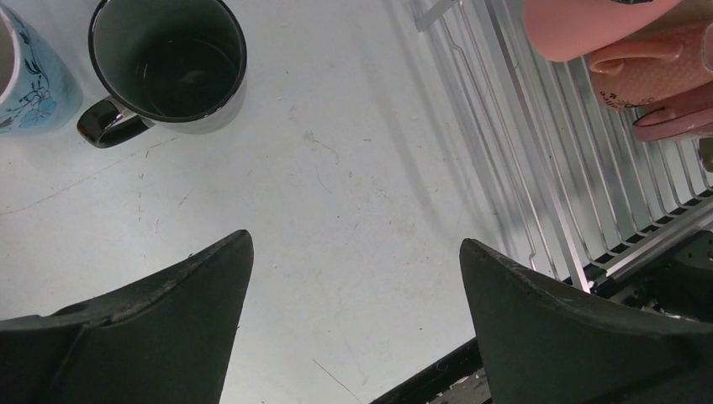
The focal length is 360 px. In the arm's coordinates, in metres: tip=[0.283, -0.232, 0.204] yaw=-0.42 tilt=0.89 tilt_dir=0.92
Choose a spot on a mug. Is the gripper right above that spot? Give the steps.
Mug: at (166, 44)
Spot straight below the gripper: (298, 218)
Gap right in the picture ≈ -0.107 m
Gap up in the picture ≈ 0.144 m
Picture right, in the arm's axes = (cos(yaw), sin(yaw)) = (cos(-0.42), sin(-0.42)) = (0.913, -0.408)
Picture up, in the arm's axes = (-sin(yaw), cos(yaw)) = (0.408, 0.913)
Move = gap right × picture right + gap up × picture up = -0.107 × (0.913, -0.408) + 0.144 × (0.408, 0.913) = (-0.039, 0.175) m
New position = tip + move = (0.283, -0.232) + (-0.039, 0.175) = (0.244, -0.057) m
Length of the move = √((-0.039)² + 0.175²) = 0.179 m
Lined up (within 0.02 m)? 0.179 ≥ 0.02, so no
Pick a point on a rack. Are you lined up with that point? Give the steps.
Rack: at (602, 197)
Spot straight below the gripper: (298, 218)
Gap right in the picture ≈ 0.366 m
Gap up in the picture ≈ 0.019 m
Picture right, in the arm's axes = (cos(yaw), sin(yaw)) = (cos(-0.42), sin(-0.42)) = (0.913, -0.408)
Picture up, in the arm's axes = (-sin(yaw), cos(yaw)) = (0.408, 0.913)
Move = gap right × picture right + gap up × picture up = 0.366 × (0.913, -0.408) + 0.019 × (0.408, 0.913) = (0.342, -0.132) m
New position = tip + move = (0.283, -0.232) + (0.342, -0.132) = (0.625, -0.364) m
Length of the move = √(0.342² + (-0.132)²) = 0.367 m
Lined up (within 0.02 m)? 0.367 ≥ 0.02, so no
